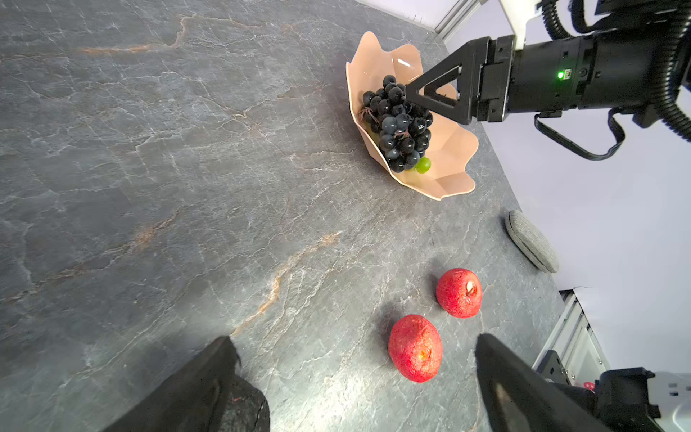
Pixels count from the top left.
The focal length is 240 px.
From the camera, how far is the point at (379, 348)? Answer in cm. Somewhere near 27.4 centimeters.
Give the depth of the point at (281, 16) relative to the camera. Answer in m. Somewhere near 0.357 meters.
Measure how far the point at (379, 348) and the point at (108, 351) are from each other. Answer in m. Roughly 0.234 meters in a straight line.
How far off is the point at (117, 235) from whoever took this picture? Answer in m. Looks like 0.188 meters.
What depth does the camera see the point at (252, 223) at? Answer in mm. Maybe 244 millimeters.
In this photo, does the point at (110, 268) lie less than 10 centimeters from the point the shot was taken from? no
